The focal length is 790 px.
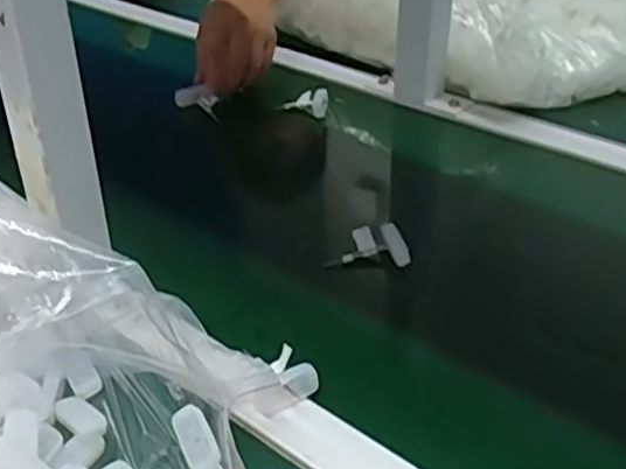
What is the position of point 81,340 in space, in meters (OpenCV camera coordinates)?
(-0.139, 0.063, 0.463)

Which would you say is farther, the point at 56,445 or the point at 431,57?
the point at 431,57

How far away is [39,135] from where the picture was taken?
0.493 metres

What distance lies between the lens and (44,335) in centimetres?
45.1

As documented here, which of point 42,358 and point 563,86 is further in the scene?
point 563,86

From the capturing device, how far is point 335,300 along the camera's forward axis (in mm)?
973

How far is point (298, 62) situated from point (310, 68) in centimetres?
1.8

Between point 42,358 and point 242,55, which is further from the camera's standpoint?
point 242,55

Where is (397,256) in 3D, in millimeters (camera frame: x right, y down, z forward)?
(65, 17, 619)

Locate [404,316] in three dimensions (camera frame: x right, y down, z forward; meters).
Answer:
(0.112, 0.101, 0.978)

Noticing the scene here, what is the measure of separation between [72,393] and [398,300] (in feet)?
1.795

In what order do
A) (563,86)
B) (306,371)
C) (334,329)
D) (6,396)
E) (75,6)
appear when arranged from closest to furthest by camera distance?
(6,396) → (306,371) → (563,86) → (334,329) → (75,6)

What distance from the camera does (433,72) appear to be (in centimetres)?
83.9

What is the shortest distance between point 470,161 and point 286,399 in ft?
1.548

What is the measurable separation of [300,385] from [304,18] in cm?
61.7

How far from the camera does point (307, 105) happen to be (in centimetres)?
85.0

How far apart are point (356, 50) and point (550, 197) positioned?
0.283m

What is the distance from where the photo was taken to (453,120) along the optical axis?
84.9cm

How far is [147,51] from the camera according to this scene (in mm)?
1320

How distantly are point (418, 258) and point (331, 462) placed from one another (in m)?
0.512

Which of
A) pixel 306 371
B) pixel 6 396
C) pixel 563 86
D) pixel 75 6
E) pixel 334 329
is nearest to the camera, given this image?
pixel 6 396

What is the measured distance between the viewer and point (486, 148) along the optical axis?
871 mm

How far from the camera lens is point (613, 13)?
959mm
